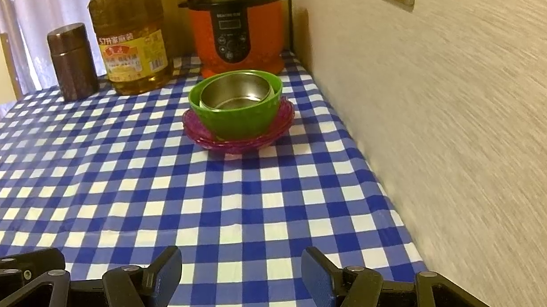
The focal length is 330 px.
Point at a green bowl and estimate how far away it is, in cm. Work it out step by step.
Pixel: (248, 122)
Edge pixels: (192, 109), (279, 101)
Size in the image = √((279 - 192)² + (109 - 101)²) = 87 px
Actual size ≈ 12.8 cm
Distance from the camera = focal length · actual size / size in the image = 330 · 12.8 / 87 = 48.6 cm
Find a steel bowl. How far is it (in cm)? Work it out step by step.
Pixel: (236, 90)
Edge pixels: (200, 93), (271, 87)
Size in the image = √((271 - 200)² + (93 - 87)²) = 71 px
Actual size ≈ 11.6 cm
Distance from the camera = focal length · actual size / size in the image = 330 · 11.6 / 71 = 53.9 cm
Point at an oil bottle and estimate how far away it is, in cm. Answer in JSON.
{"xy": [125, 5], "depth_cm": 63.7}
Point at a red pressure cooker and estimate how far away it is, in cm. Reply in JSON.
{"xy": [236, 5], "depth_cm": 61.6}
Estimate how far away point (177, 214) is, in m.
0.44
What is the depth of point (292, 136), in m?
0.56
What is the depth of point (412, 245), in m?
0.35
